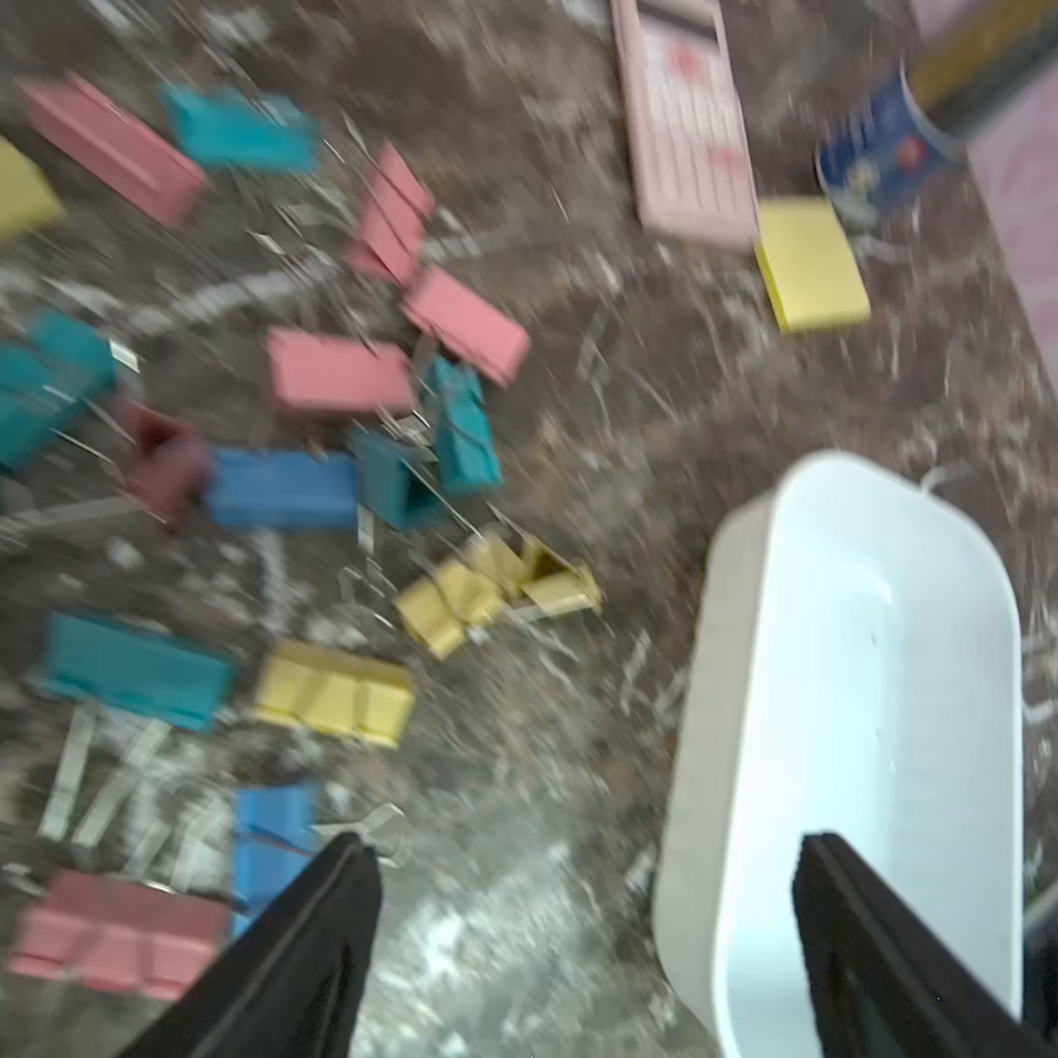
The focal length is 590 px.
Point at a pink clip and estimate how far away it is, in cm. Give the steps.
Position in the image: (79, 122)
Opposite edges: (87, 169), (128, 114)
Apparent size = √((128 - 87)² + (169 - 114)²) = 69 px
Physical size ≈ 2.6 cm
Depth = focal length · physical size / apparent size = 590 · 2.6 / 69 = 22.2 cm
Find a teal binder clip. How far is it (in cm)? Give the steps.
Position in the image: (467, 457)
Opposite edges: (451, 363), (473, 493)
Apparent size = √((473 - 451)² + (493 - 363)²) = 132 px
Physical size ≈ 5.5 cm
Depth = focal length · physical size / apparent size = 590 · 5.5 / 132 = 24.6 cm
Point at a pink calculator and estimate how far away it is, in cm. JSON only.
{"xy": [696, 196], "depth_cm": 34.3}
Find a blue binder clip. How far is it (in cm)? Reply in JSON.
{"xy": [232, 130], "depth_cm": 24.2}
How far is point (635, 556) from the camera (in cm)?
29.9
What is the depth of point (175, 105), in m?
0.235
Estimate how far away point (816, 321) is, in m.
0.381
